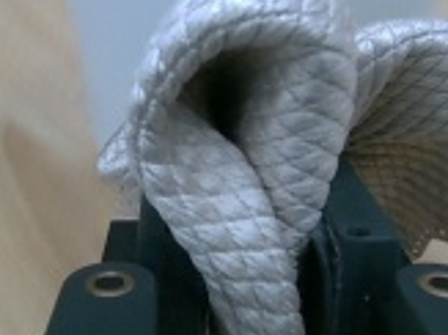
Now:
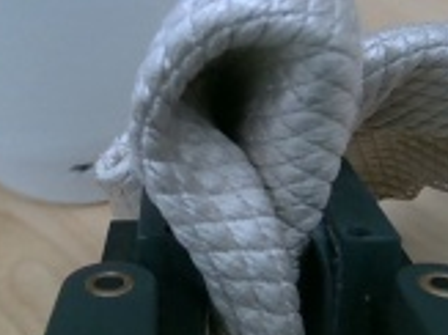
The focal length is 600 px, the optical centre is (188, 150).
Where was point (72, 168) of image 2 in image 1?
hidden
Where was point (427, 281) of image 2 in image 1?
on the gripper
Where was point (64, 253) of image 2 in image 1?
hidden
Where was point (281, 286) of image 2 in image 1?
moved
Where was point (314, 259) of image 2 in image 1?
on the gripper
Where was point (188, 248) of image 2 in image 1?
on the gripper
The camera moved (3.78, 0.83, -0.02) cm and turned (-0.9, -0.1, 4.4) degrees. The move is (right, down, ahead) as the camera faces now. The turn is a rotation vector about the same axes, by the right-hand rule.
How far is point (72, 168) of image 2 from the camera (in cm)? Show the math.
Match in image 1: hidden, so can't triangulate
Estimated depth ≈ 15.7 cm
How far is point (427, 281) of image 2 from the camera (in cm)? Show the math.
Match in image 1: it moves with the camera, so can't triangulate
Estimated depth ≈ 7.0 cm
